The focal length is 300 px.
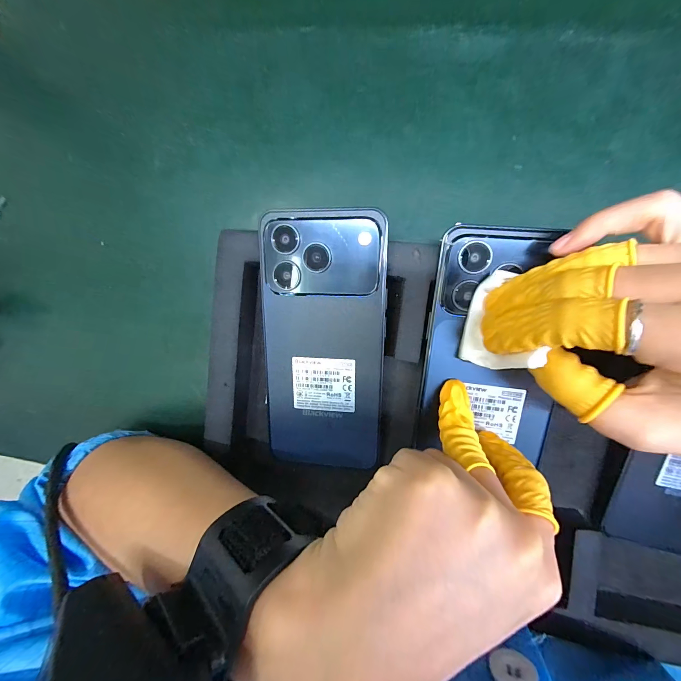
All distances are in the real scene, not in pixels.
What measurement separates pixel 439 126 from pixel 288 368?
18.9cm

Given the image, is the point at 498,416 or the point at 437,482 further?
the point at 498,416

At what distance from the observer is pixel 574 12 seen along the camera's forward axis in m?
0.184

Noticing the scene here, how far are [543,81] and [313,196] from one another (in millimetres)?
161

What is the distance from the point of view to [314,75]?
21.2 centimetres

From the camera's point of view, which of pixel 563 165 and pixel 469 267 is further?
pixel 563 165

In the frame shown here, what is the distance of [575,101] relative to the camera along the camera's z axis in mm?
190

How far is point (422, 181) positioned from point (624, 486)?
0.225 metres

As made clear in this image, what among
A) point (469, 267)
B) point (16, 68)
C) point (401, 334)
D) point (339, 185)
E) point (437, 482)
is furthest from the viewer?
point (16, 68)

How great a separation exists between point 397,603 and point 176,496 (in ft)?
0.369

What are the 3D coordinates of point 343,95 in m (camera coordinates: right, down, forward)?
(0.002, -0.169, 0.210)

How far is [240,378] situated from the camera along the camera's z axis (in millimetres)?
202

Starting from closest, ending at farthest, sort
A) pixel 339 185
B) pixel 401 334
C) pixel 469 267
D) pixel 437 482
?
pixel 437 482 → pixel 469 267 → pixel 401 334 → pixel 339 185

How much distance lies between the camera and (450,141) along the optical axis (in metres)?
0.202

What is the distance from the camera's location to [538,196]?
0.194 meters

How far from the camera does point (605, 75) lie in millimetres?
186

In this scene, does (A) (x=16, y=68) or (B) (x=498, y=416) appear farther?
(A) (x=16, y=68)

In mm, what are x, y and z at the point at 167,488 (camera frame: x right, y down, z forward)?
(-87, 74, 153)

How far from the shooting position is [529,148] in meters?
0.195

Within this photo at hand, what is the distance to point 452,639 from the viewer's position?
3.68 inches

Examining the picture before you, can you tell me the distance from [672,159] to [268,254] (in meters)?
0.252

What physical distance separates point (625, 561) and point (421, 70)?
341 mm

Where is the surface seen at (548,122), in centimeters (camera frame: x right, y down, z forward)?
(13.1, -13.8, 19.3)
